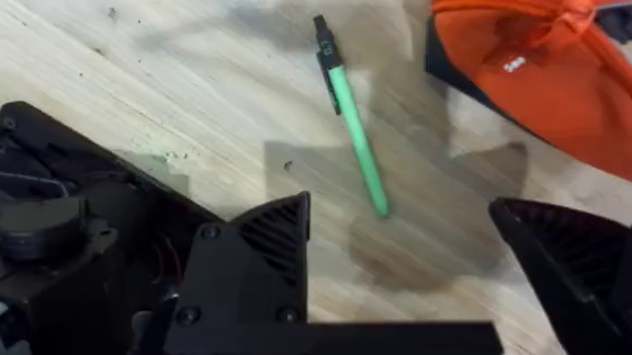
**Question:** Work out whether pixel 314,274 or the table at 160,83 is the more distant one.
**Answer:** Pixel 314,274.

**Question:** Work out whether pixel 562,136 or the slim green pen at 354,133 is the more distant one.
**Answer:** The slim green pen at 354,133.

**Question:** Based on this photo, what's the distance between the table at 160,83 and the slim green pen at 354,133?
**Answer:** 140 millimeters.

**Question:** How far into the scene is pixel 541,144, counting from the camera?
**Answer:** 288 millimeters.

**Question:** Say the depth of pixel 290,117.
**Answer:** 285 millimeters.

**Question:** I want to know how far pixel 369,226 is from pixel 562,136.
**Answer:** 140 millimeters.

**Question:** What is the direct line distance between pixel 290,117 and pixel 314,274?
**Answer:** 128 millimeters.

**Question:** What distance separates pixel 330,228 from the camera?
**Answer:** 310 millimeters.

